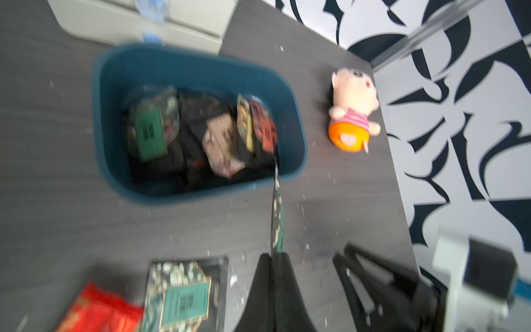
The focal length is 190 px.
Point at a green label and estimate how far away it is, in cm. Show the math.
Position in the image: (148, 121)
Opposite edges: (146, 112), (154, 158)
Span in the image = √((154 − 146)² + (158 − 112)²) = 47 px
Actual span ≈ 5.1 cm
Depth = focal length × actual span ÷ span in the image = 190 × 5.1 ÷ 47 = 20.6 cm
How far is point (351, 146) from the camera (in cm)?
39.1
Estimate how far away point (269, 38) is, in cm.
40.7
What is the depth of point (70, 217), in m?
0.183
